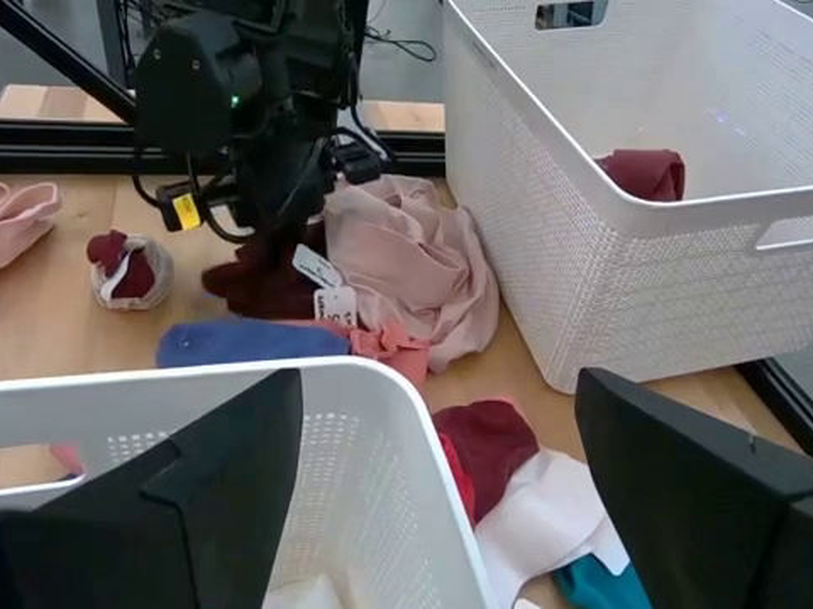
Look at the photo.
Input: Give the straight-line distance between the red garment seen at (x=265, y=290) and the tool tip. Report lengths in cm. Answer in a sentence.
Output: The Euclidean distance from the gripper fingertips to the red garment seen at (x=265, y=290) is 37.4 centimetres.
